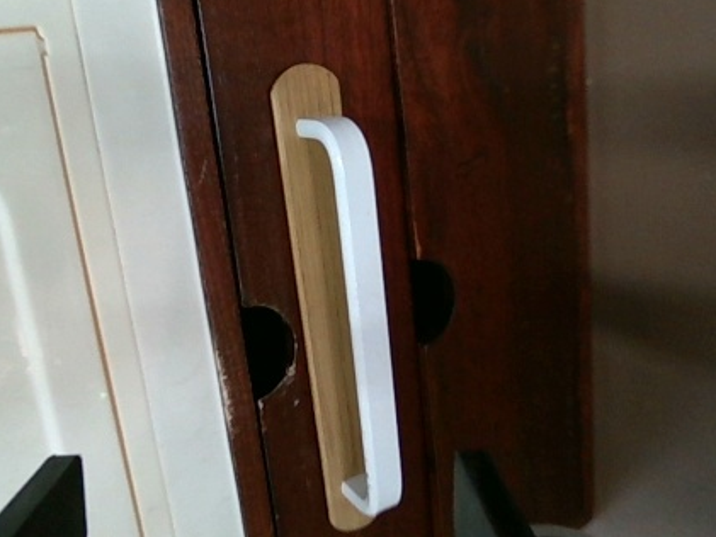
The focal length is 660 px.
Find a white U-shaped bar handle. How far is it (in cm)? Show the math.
Location: (361, 316)
Edges: (330, 117), (380, 512)
Size in pixels = √((380 − 330)² + (512 − 117)²) = 398 px
True size ≈ 16.3 cm
Distance = focal length × true size ÷ size in pixels = 660 × 16.3 ÷ 398 = 27.0 cm
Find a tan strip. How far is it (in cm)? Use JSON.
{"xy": [310, 230], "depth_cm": 26.4}
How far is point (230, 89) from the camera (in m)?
0.244
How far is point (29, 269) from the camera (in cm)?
22.5
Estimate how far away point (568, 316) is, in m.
0.348
